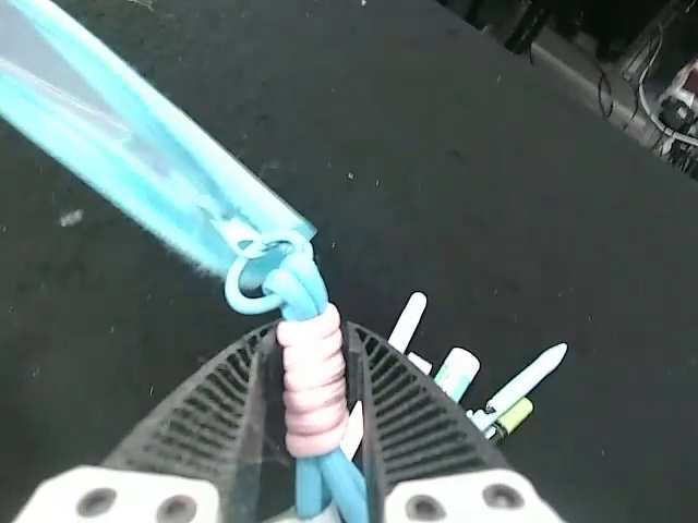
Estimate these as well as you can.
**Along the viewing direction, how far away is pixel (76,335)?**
Approximately 293 mm.

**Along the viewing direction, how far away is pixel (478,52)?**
Approximately 421 mm.

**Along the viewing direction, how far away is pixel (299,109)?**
Approximately 374 mm.

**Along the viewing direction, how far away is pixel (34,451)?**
Approximately 267 mm.

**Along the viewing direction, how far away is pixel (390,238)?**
Approximately 347 mm.

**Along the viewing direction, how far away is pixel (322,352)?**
Approximately 125 mm.

